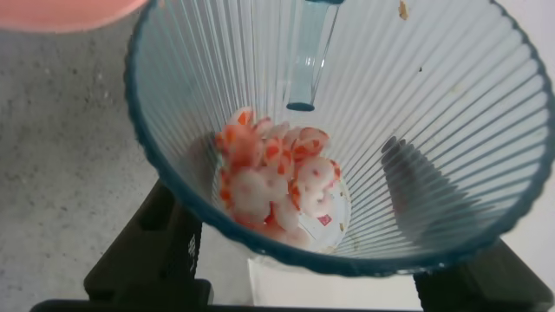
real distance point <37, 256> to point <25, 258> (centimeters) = 0.7
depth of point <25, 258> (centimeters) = 18.5
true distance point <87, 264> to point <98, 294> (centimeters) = 21.4
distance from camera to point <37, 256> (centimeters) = 19.2
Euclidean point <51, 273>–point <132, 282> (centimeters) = 20.1
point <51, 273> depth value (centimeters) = 20.5
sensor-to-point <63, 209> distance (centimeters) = 19.9
